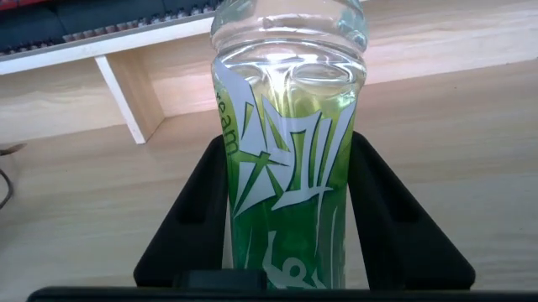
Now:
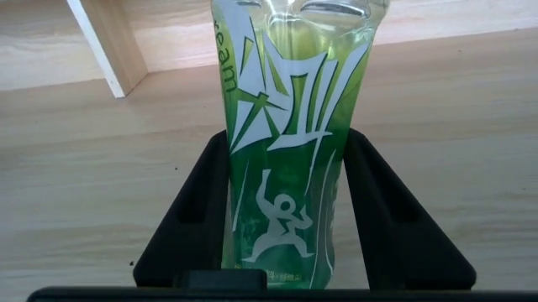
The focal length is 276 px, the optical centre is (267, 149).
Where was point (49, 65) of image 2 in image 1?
[76, 114]
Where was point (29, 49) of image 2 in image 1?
[59, 102]
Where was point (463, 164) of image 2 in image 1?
[463, 203]
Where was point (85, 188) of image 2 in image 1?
[114, 235]
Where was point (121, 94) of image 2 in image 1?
[142, 140]
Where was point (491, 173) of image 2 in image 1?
[489, 212]
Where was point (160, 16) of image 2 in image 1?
[176, 68]
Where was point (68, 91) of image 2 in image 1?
[93, 137]
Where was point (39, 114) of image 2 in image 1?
[68, 161]
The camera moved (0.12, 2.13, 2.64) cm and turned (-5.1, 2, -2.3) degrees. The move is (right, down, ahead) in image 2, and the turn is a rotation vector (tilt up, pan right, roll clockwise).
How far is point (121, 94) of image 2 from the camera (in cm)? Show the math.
Match in image 1: (142, 140)
Lens distortion: small
With the camera's turn undone = (142, 140) rotated by (5.1, -2, 2.3) degrees = (130, 110)
Shift in y = 110 - 94 = 16 px
Pixels from centre = 110 - 149 = -39 px
Depth = (focal length * move down - pixels from centre * move ahead) / shift = (276 * 2.13 - (-39) * 2.64) / 16 = (587.88 - (-102.96)) / 16 = 690.84 / 16 = 43.2 cm
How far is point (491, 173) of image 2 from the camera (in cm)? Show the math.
Match in image 1: (489, 212)
Lens distortion: small
With the camera's turn undone = (489, 212) rotated by (5.1, -2, 2.3) degrees = (468, 194)
Shift in x = 468 - 491 = -23 px
Pixels from centre = 468 - 267 = 201 px
Depth = (focal length * move right - pixels from centre * move ahead) / shift = (276 * 0.12 - 201 * 2.64) / (-23) = (33.12 - 530.64) / (-23) = -497.52 / (-23) = 21.6 cm
